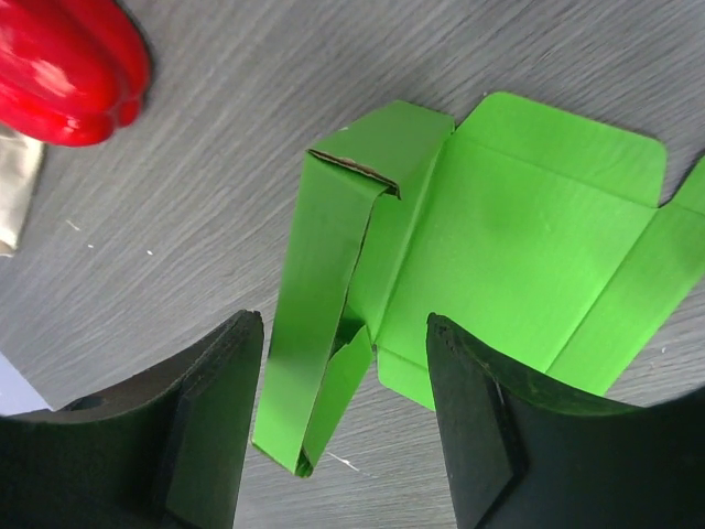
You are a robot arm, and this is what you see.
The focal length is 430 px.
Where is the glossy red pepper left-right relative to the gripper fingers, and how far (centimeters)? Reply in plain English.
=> I'd say 11 centimeters to the left.
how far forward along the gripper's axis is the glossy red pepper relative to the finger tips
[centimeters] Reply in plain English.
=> 9 centimeters ahead.
